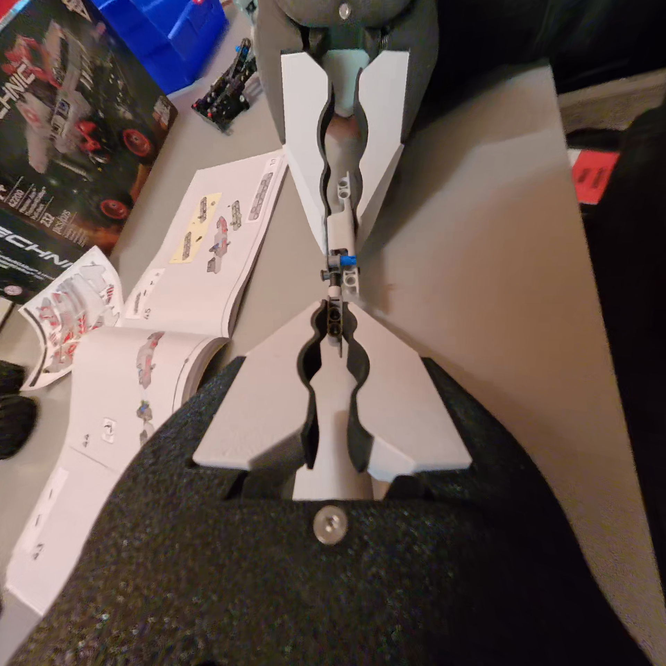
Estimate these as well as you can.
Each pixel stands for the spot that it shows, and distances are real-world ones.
Straight-line distance, the spot at pixel [582, 272] to the spot at pixel [532, 263]: 2.2 centimetres.
The camera depth at the spot at pixel [443, 20] is 17.9 centimetres.
In this image, the depth of the spot at pixel [582, 272] is roughly 14.0 centimetres.
